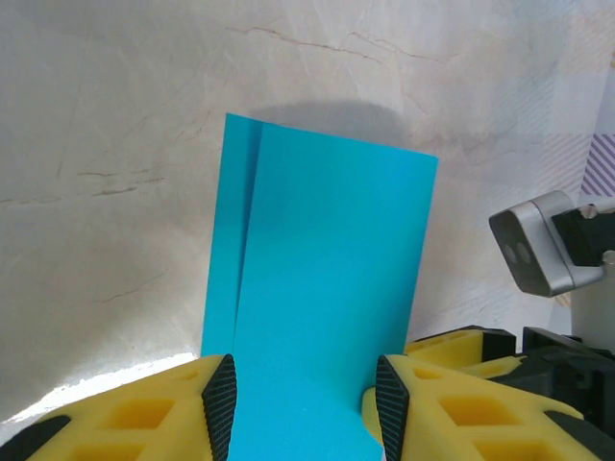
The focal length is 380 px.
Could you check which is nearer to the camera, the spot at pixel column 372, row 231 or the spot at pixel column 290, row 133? spot at pixel column 290, row 133
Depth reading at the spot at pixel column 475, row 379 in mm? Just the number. 74
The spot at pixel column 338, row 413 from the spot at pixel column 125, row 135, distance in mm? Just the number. 129
